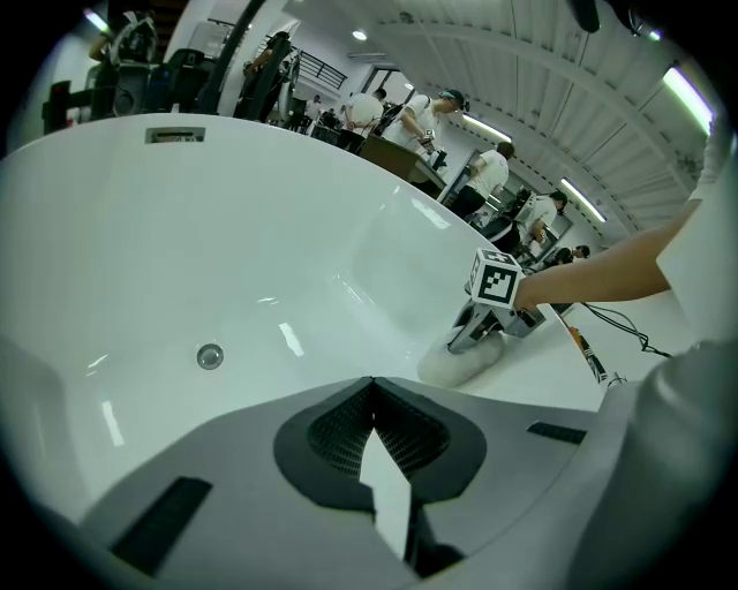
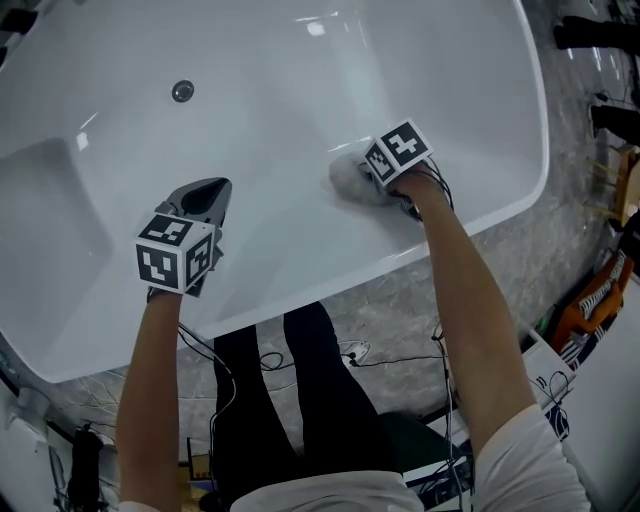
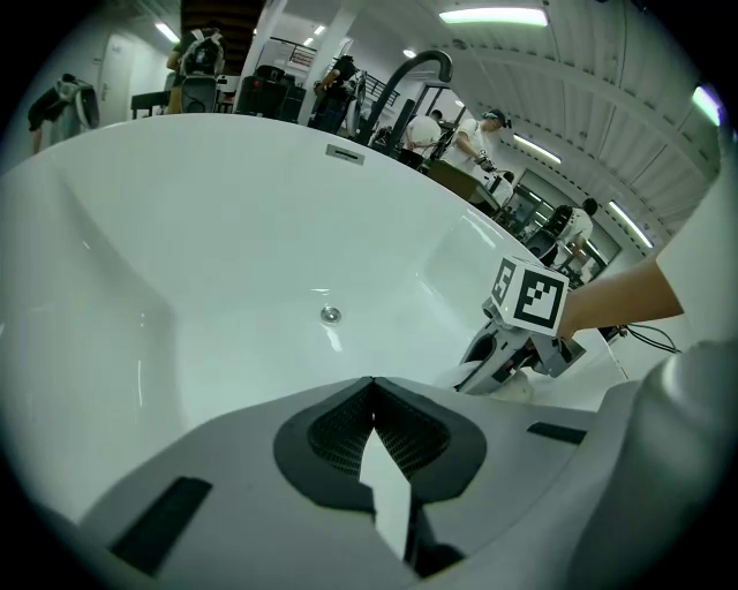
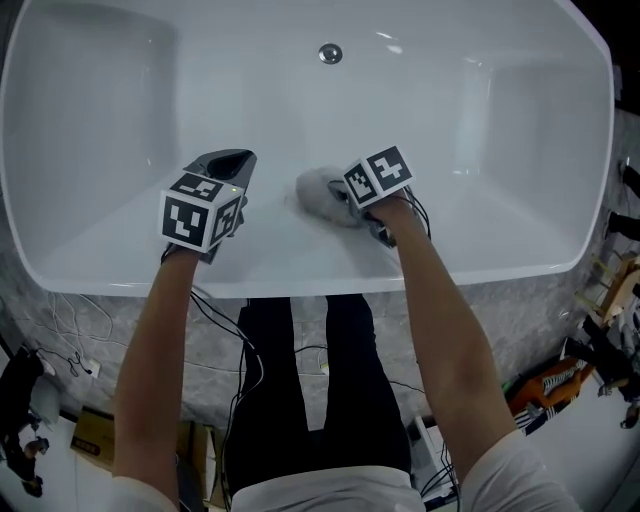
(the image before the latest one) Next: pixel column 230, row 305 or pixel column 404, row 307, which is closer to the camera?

Comparing pixel column 230, row 305 and pixel column 404, row 307, the smaller distance from the camera belongs to pixel column 230, row 305.

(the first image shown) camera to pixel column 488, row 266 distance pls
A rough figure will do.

Along the camera's viewing axis, pixel column 488, row 266 is 237 mm out.

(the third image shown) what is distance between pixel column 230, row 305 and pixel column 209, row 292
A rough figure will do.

Measured in 3D, the distance from pixel column 230, row 305 to pixel column 209, row 292 is 65 mm.

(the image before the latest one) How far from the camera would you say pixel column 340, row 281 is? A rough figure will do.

Looking through the camera, pixel column 340, row 281 is about 605 mm away.

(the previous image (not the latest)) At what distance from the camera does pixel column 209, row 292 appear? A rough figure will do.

In camera coordinates, pixel column 209, row 292 has a depth of 350 mm.

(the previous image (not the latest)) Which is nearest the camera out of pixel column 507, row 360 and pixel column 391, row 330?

Looking at pixel column 507, row 360 and pixel column 391, row 330, the camera sits closer to pixel column 507, row 360.

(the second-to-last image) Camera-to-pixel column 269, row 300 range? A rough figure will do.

Relative to the camera, pixel column 269, row 300 sits at a depth of 461 mm.

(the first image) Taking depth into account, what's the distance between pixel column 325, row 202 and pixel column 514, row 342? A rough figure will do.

Measured point to point, pixel column 325, row 202 and pixel column 514, row 342 are 592 mm apart.

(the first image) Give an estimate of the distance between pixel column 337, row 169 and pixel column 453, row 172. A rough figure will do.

Taking depth into account, pixel column 337, row 169 and pixel column 453, row 172 are 5699 mm apart.

